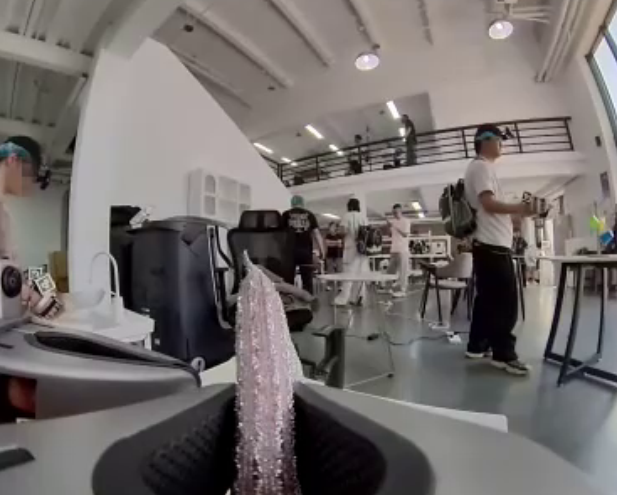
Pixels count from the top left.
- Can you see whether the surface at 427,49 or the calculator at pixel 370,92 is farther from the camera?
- I can't find the calculator in this picture.
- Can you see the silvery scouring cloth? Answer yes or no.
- Yes
